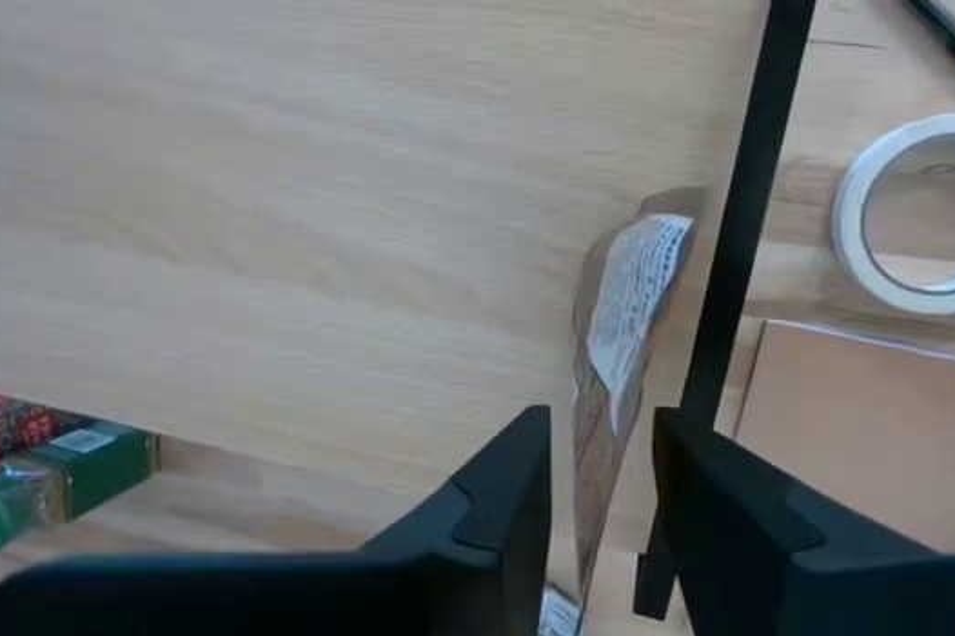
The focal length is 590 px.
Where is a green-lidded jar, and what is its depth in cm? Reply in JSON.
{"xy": [60, 478], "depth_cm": 36.0}
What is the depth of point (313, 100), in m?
0.210
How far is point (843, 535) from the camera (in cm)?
6.0
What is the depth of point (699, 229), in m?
0.195
